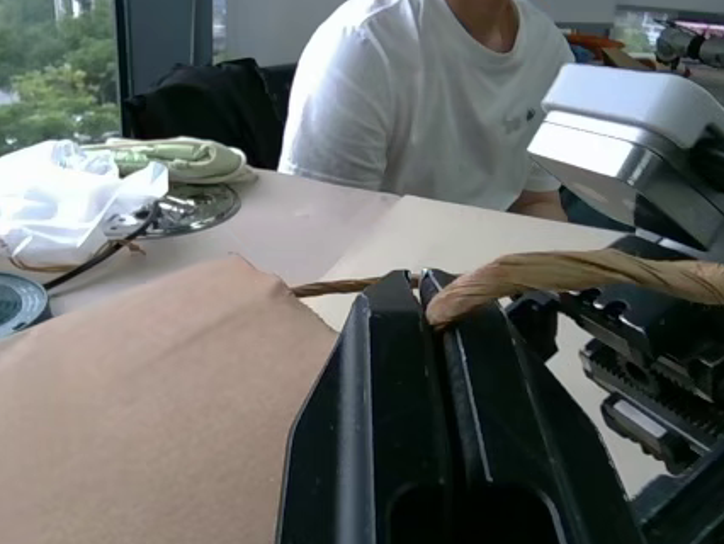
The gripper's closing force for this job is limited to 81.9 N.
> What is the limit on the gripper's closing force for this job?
The closing force is limited to 81.9 N.
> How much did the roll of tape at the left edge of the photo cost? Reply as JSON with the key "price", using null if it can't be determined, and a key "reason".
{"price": null, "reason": "The photo does not show what the roll cost."}
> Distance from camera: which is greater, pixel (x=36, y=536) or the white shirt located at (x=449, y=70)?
The farther one is the white shirt located at (x=449, y=70).
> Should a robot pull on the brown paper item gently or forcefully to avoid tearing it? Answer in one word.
Gently
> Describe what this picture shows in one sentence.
A black gripper holds a twisted brown paper handle attached to a brown paper sheet or bag over a table, with a person in a white shirt sitting on the far side.
